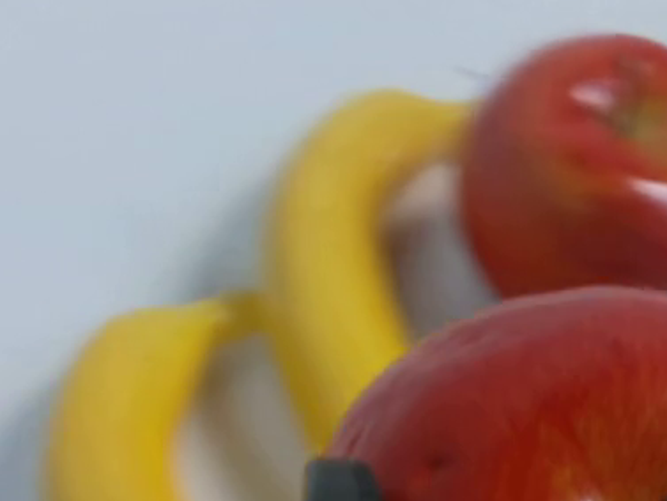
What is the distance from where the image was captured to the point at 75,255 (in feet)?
1.121

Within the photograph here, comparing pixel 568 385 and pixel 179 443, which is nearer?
pixel 568 385

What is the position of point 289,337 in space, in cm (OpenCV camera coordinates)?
(-1.2, 2.3, 28.3)

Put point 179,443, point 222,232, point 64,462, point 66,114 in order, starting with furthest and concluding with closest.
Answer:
point 66,114 > point 222,232 > point 179,443 > point 64,462

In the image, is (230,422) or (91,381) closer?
(91,381)

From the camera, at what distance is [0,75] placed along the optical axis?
0.391 meters

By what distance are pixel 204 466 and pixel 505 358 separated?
19.8 centimetres

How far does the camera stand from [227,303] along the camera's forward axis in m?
0.310

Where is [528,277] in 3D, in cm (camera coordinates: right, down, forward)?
(4.9, 0.7, 27.6)

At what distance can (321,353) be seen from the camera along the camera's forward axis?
273 millimetres

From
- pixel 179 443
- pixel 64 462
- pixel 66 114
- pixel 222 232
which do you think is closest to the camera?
pixel 64 462

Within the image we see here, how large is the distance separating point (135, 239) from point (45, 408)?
0.212 ft

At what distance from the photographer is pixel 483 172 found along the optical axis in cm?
27.9

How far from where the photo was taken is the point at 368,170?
0.312 m

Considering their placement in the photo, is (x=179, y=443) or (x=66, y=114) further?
(x=66, y=114)

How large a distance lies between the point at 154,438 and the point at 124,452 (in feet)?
0.035

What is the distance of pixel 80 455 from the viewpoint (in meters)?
0.256

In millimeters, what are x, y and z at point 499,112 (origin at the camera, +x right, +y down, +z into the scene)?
(42, -35, 279)

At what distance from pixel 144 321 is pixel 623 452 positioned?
206 millimetres

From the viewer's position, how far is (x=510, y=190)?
27.1 cm

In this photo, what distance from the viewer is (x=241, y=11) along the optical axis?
0.403 meters

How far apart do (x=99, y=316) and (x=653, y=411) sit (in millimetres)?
243

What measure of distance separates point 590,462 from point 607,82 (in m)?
0.187
